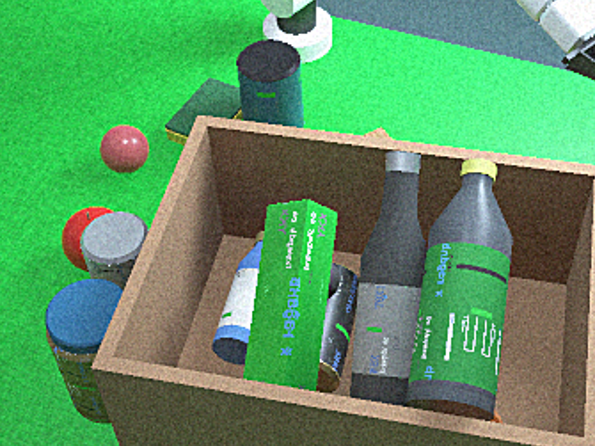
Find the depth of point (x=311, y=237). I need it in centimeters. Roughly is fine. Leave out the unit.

90

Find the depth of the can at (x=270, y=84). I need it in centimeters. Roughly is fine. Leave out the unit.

112

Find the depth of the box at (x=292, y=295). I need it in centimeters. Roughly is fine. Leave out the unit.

88

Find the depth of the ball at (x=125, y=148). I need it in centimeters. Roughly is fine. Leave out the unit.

114

